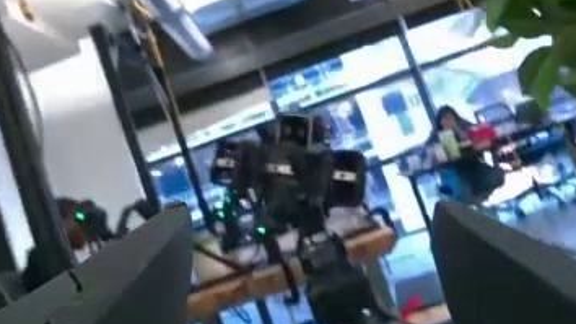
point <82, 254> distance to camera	214 centimetres
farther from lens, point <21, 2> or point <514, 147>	point <514, 147>
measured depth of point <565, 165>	458 centimetres
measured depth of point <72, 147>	436 centimetres
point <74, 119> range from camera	440 centimetres
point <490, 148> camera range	452 centimetres
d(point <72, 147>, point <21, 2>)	120 centimetres
